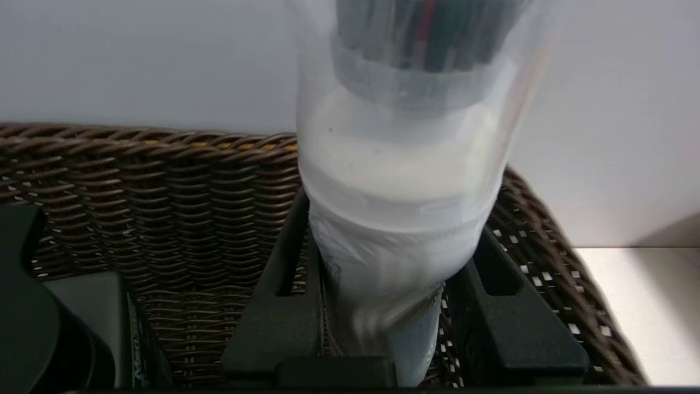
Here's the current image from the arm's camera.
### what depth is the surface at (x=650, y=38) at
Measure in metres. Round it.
I'd estimate 0.17 metres.

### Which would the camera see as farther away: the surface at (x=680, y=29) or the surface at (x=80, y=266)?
The surface at (x=80, y=266).

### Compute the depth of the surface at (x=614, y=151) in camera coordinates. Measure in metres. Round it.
About 0.23 metres from the camera.

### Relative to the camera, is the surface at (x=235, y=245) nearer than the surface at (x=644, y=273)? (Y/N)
Y

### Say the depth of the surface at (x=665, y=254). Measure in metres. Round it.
0.32 metres.

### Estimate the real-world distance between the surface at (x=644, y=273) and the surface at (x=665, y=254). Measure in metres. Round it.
Somewhere around 0.04 metres.

